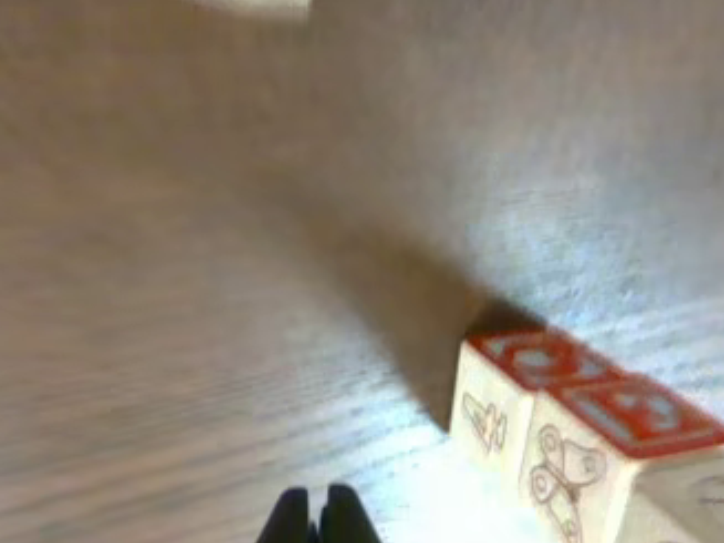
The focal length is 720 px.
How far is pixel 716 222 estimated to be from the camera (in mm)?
202

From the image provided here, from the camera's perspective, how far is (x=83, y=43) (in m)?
0.12

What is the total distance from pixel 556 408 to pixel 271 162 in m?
0.08

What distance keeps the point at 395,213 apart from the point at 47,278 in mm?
73

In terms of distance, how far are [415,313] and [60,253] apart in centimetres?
8.0

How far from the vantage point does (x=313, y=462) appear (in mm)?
174

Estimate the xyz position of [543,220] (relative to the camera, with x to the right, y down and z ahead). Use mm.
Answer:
(44, -12, 177)

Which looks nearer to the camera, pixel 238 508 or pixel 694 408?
pixel 694 408

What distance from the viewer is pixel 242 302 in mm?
151

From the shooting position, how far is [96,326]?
0.14 metres

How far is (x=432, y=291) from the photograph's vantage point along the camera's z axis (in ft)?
0.56

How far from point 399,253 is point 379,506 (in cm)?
6.9

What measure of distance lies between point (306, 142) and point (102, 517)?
0.09 metres

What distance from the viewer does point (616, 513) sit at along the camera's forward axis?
0.427 ft

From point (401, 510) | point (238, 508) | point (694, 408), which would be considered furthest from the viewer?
point (401, 510)

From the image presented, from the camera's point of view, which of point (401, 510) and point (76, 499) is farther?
point (401, 510)

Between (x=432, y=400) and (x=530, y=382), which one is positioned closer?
(x=530, y=382)

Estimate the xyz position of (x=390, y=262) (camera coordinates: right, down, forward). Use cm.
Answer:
(0.6, -0.2, 16.3)

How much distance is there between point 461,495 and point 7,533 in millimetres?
114

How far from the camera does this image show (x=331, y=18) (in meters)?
0.14

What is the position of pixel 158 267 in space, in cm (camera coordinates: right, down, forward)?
(-4.1, -0.1, 14.1)

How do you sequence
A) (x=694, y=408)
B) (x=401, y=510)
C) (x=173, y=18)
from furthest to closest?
1. (x=401, y=510)
2. (x=694, y=408)
3. (x=173, y=18)

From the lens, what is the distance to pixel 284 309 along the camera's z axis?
0.512 feet
